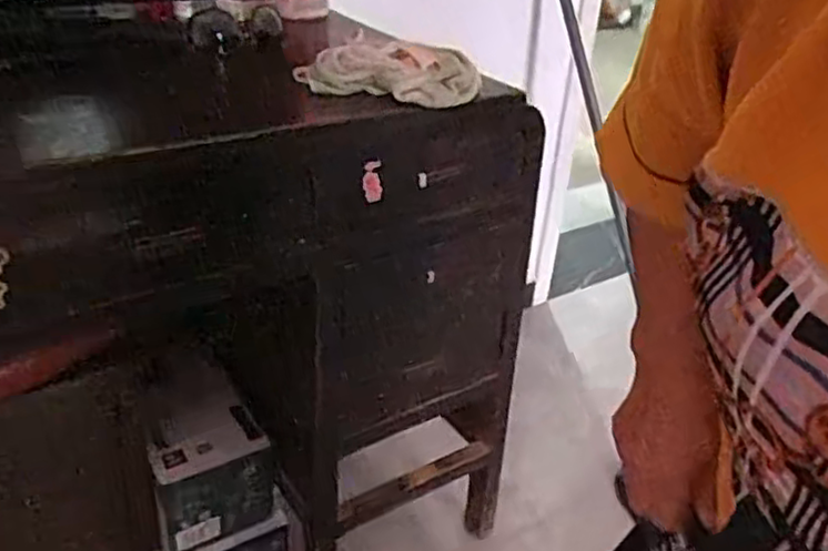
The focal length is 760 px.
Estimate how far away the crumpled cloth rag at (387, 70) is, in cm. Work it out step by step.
Edges: (294, 69), (479, 92)
True size ≈ 23.1 cm
Size in the image = √((479 - 294)² + (92 - 69)²) = 186 px
Distance from the camera = focal length · true size / size in the image = 760 · 23.1 / 186 = 94.4 cm
